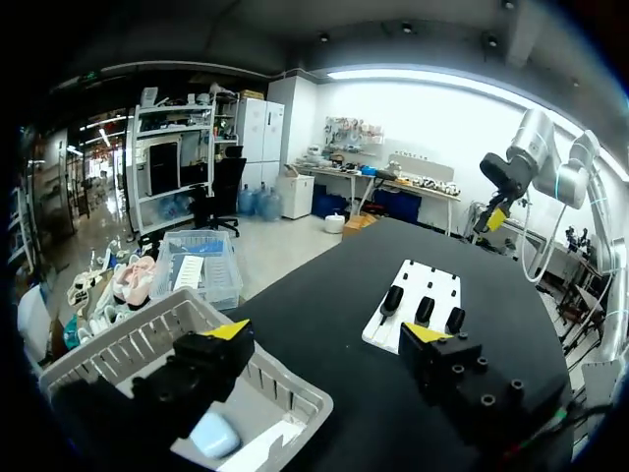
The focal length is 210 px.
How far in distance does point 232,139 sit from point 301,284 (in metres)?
3.135

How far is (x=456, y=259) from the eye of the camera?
57.8 centimetres

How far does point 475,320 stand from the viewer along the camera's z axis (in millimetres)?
325

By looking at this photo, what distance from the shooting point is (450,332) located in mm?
265

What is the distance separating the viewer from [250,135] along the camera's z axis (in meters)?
2.715

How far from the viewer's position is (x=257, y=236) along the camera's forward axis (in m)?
2.404

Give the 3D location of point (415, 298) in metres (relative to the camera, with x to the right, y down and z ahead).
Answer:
(0.170, 0.100, 0.377)

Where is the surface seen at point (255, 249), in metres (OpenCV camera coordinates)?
(-0.790, 0.017, 2.116)

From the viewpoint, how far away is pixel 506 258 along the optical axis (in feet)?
2.095

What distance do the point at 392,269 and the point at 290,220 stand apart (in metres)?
2.610

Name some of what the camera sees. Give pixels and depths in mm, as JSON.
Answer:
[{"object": "box", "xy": [280, 382], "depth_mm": 160}]

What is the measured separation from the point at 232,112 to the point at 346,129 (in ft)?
6.465

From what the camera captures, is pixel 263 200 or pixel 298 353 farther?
pixel 263 200

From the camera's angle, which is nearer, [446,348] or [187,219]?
[446,348]

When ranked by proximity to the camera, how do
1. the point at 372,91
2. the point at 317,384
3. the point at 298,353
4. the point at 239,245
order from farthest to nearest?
the point at 372,91
the point at 239,245
the point at 298,353
the point at 317,384

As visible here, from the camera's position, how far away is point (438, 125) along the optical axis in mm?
2409

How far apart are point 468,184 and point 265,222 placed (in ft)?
9.892

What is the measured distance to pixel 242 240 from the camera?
2.261 m
